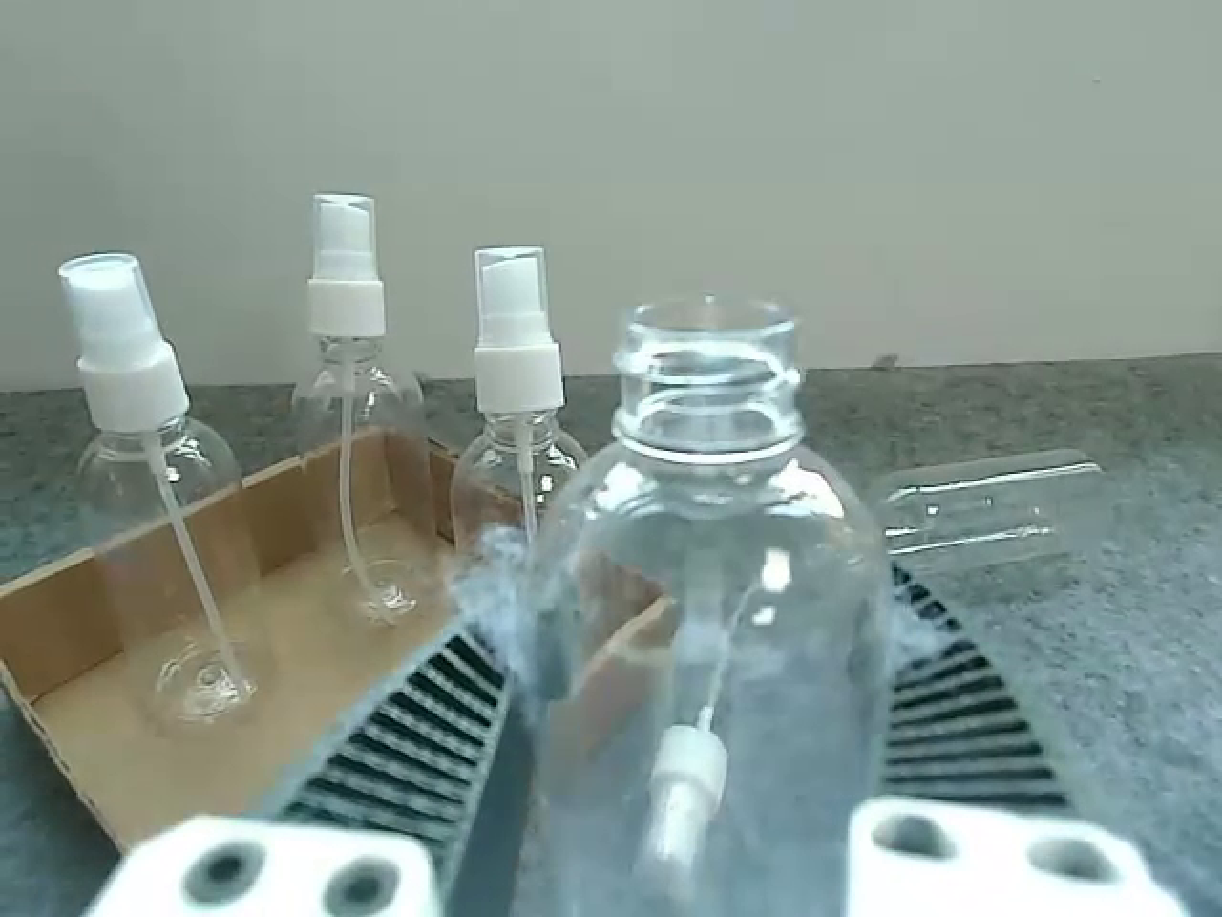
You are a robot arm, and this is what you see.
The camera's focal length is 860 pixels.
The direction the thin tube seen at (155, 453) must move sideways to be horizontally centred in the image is right.
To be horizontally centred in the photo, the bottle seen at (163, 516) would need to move right.
